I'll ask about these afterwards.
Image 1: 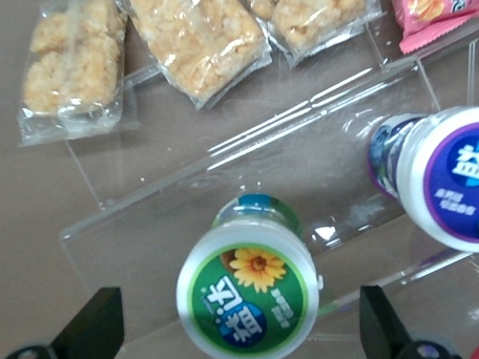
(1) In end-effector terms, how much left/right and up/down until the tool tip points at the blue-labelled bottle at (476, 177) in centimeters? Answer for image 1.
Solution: right: 8.5 / up: 4.5
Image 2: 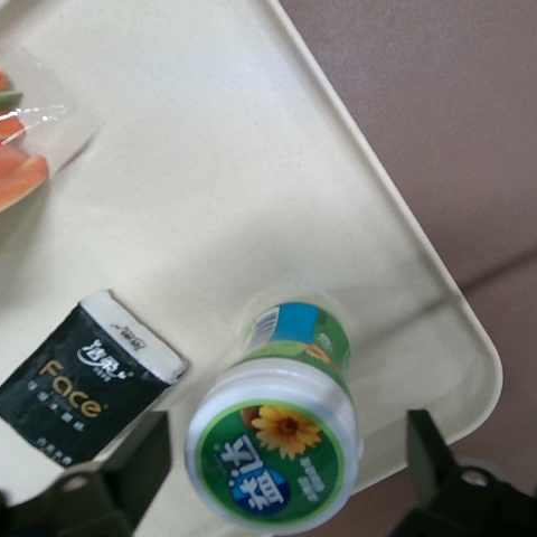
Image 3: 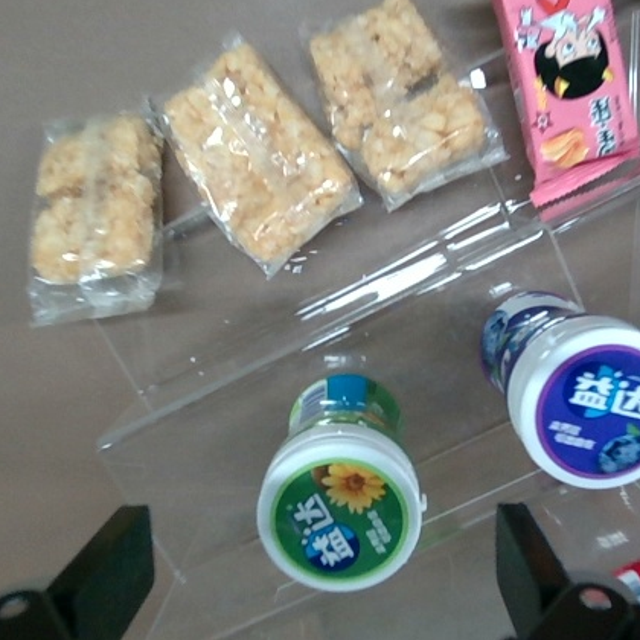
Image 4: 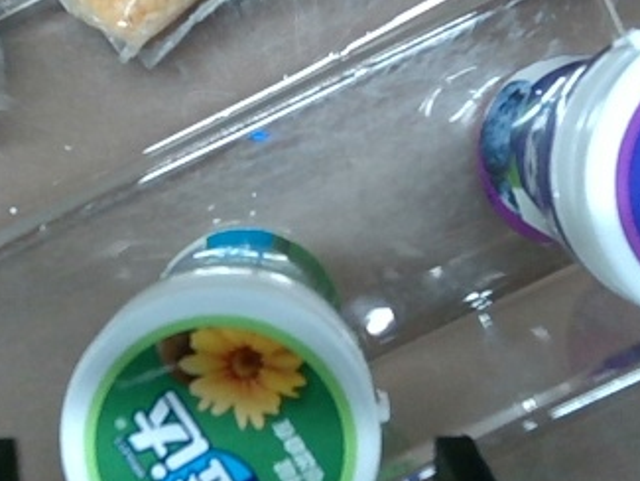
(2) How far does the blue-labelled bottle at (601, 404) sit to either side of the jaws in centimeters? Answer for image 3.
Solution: right: 8.3
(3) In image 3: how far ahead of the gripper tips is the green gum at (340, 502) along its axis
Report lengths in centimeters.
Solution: 3.3
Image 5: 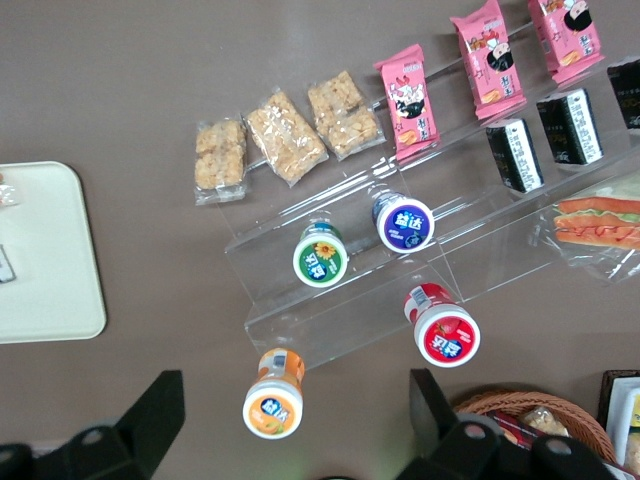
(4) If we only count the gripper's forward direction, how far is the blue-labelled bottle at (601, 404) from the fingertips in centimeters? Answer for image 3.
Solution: 3.2
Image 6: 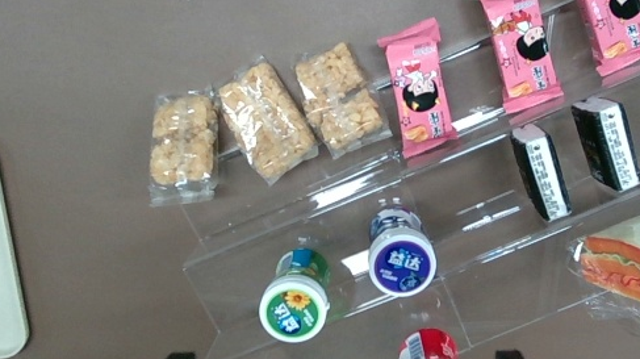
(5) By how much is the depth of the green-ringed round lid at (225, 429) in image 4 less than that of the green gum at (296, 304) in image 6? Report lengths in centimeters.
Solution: 28.4
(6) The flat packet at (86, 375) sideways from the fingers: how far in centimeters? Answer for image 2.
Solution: left: 9.3
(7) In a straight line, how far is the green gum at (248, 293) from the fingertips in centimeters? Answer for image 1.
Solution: 0.5
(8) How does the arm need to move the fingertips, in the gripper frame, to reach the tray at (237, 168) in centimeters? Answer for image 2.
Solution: left: 2.6 / up: 9.3 / forward: 4.6
